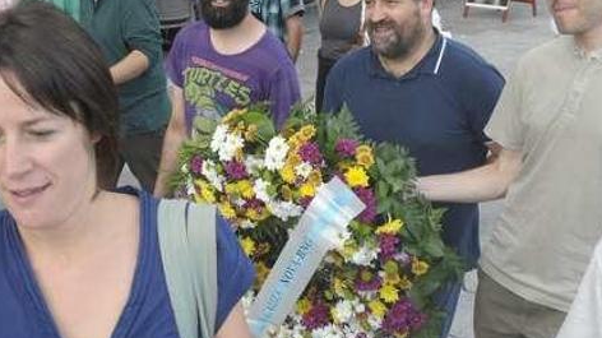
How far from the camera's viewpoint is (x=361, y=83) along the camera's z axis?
332 cm

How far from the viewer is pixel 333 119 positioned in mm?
2899

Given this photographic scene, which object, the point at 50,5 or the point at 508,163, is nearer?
the point at 50,5

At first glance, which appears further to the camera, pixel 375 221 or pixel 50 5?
pixel 375 221

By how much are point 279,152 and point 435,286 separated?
649mm

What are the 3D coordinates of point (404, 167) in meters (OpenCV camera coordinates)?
(0.32, 0.00, 2.78)

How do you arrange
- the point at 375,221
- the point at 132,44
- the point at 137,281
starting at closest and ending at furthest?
the point at 137,281, the point at 375,221, the point at 132,44

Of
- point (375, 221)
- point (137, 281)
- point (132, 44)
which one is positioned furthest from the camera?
point (132, 44)

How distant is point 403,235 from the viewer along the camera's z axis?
8.97 feet

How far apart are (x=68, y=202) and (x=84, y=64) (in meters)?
0.26

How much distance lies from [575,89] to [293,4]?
449cm

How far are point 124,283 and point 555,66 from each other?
1.75 metres

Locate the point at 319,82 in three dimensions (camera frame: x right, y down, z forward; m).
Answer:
(0.14, -0.71, 7.32)

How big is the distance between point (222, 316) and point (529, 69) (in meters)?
1.64

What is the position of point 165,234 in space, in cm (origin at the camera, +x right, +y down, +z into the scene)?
(-26, 12, 168)

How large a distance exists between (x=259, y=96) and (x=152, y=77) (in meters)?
1.33

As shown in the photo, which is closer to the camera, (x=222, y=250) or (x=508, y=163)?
(x=222, y=250)

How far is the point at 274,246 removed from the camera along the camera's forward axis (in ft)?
9.49

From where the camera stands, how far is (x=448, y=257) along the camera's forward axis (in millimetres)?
2813

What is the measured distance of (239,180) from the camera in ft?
9.47

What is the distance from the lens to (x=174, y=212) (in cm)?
173

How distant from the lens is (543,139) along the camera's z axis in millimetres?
2834

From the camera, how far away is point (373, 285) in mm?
2730
